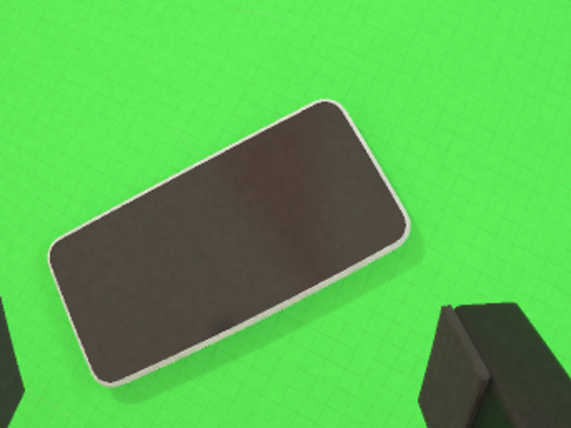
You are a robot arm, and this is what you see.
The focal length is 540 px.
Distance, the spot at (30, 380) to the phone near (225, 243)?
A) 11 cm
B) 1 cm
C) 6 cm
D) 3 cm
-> A
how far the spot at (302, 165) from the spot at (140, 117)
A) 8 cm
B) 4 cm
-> A
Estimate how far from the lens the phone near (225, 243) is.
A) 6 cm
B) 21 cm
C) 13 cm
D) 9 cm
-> B
